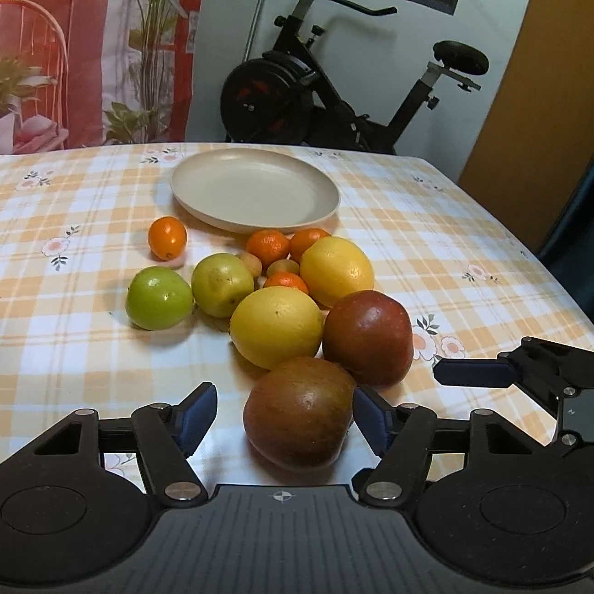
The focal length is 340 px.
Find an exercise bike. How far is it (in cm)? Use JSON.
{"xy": [266, 103], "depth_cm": 125.3}
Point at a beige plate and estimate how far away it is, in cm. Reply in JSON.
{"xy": [238, 190], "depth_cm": 38.7}
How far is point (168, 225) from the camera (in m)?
0.28
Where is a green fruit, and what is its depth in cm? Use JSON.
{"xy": [159, 299], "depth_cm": 21.6}
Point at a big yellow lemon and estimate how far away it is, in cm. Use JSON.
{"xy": [276, 324], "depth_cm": 20.4}
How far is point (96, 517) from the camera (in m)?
0.05
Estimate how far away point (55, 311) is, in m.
0.23
